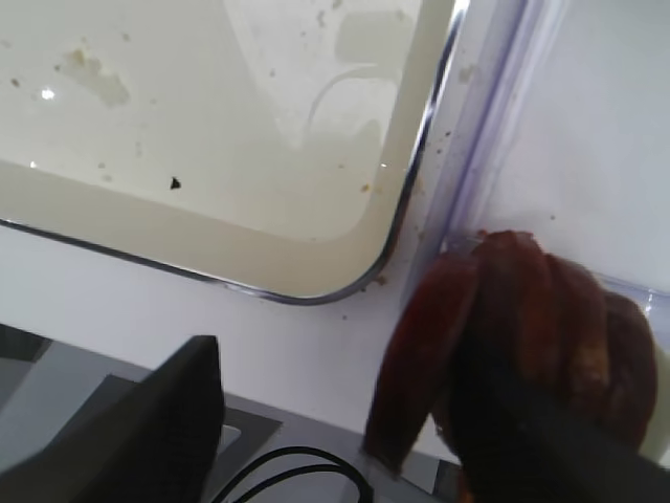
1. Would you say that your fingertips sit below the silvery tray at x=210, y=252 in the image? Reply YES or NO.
YES.
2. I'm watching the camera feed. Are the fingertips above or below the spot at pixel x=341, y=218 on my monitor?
In the camera image, the fingertips are below the spot at pixel x=341, y=218.
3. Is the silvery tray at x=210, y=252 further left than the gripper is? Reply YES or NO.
YES
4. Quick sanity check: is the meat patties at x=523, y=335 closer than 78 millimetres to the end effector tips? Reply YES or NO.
YES
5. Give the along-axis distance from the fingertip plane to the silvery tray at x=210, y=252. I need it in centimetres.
Only counting the approach direction, the silvery tray at x=210, y=252 is forward of the fingertip plane by 5.1 centimetres.
